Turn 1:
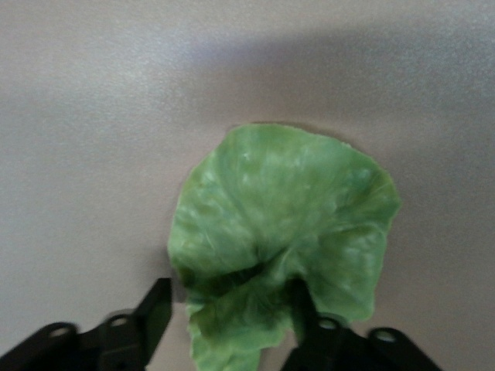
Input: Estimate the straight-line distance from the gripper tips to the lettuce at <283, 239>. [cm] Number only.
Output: 5.5
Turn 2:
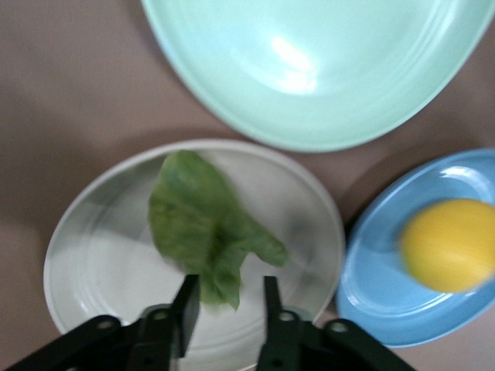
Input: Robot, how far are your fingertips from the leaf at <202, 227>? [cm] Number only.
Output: 4.6
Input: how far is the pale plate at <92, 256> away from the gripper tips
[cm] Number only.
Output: 9.2
